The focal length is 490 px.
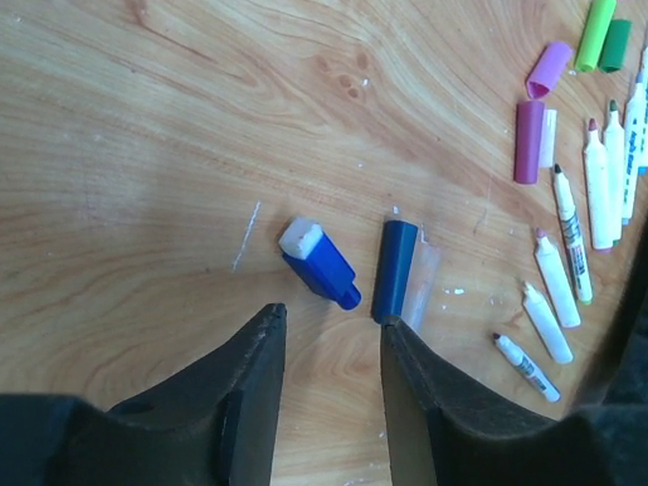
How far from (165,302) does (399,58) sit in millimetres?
120

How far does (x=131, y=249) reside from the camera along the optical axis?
0.127 meters

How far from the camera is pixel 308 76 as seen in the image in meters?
0.156

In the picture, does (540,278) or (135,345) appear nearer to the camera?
(135,345)

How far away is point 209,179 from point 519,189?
0.189m

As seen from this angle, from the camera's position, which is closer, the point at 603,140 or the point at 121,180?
the point at 121,180

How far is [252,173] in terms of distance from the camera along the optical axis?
5.84 inches

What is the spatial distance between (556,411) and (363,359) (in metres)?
0.264

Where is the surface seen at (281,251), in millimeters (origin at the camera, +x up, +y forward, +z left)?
(-3, 161, 14)

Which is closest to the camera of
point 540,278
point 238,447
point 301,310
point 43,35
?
point 238,447

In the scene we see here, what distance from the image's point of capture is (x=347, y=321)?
0.190 metres

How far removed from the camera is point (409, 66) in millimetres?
187

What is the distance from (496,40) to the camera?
8.85 inches

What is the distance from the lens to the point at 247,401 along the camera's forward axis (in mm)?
82

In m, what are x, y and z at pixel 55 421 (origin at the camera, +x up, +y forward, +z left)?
(-0.013, 0.034, 0.019)

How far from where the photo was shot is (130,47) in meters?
0.118

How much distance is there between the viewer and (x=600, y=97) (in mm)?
321

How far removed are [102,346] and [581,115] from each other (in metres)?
0.303

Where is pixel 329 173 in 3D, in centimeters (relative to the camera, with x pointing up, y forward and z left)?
(2.4, 16.9, -0.2)

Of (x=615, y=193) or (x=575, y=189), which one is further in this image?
(x=615, y=193)

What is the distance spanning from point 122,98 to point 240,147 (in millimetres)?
35

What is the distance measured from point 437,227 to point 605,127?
0.202 metres

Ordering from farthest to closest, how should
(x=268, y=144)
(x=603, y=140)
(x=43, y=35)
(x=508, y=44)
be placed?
(x=603, y=140) > (x=508, y=44) > (x=268, y=144) > (x=43, y=35)
